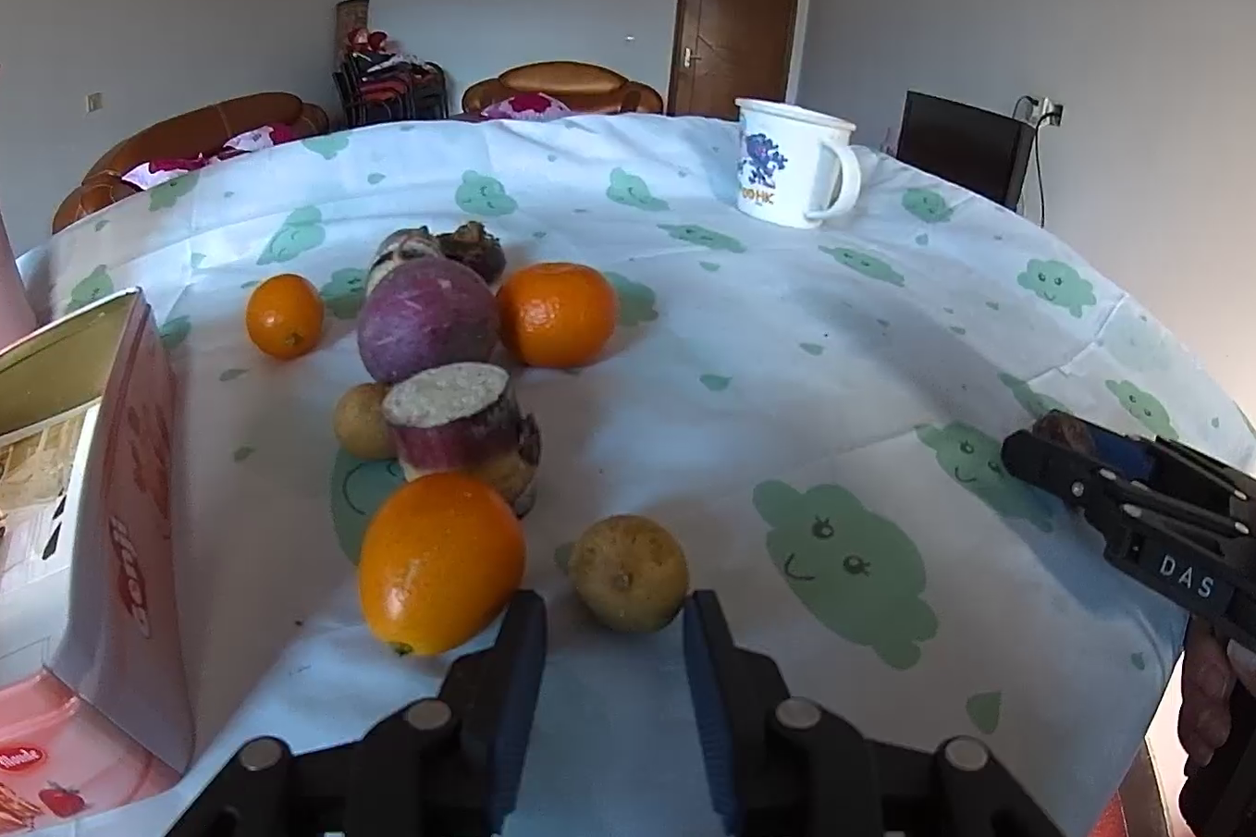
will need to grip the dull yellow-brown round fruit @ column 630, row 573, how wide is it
Looks like 1.1 inches.
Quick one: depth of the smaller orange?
Somewhere near 7.9 inches.
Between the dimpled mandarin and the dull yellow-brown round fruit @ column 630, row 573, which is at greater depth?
That would be the dimpled mandarin.
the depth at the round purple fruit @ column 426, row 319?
Looks like 6.4 inches.
